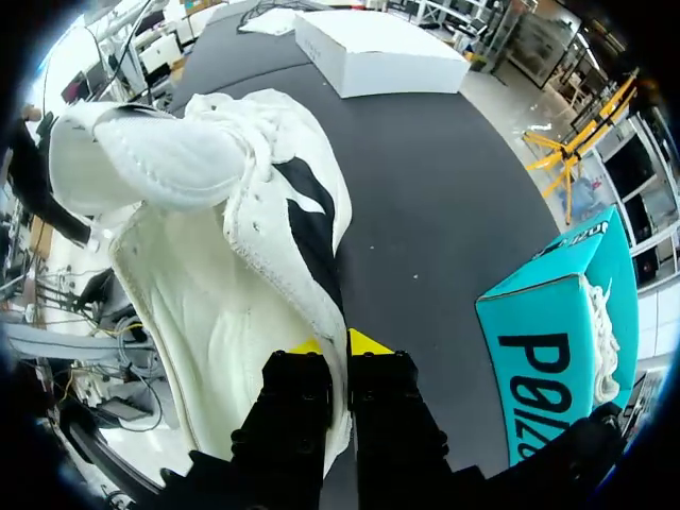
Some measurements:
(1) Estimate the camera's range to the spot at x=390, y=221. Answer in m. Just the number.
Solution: 0.271
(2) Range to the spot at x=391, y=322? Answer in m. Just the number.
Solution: 0.234
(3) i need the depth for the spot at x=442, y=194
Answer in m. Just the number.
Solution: 0.288
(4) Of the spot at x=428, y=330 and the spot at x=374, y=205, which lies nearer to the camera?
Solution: spot at x=428, y=330
